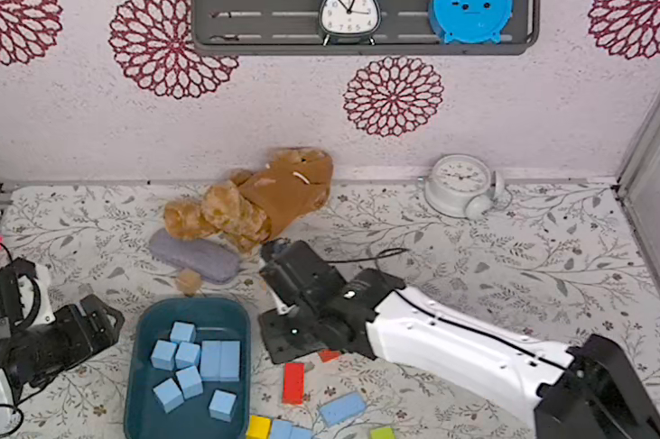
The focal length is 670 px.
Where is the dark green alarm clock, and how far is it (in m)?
(349, 4), 0.916 m
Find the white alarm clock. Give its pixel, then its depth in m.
(459, 186), 1.188 m
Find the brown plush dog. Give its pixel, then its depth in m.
(246, 209), 1.063 m
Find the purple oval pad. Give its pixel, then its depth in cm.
(218, 261), 109.1 cm
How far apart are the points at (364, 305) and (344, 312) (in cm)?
2.0
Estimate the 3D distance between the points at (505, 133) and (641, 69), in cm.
23.4
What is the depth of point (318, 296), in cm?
70.4
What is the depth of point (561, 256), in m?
1.14
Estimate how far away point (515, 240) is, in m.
1.16
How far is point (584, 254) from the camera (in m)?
1.14
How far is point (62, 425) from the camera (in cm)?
94.5
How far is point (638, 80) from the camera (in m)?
1.12
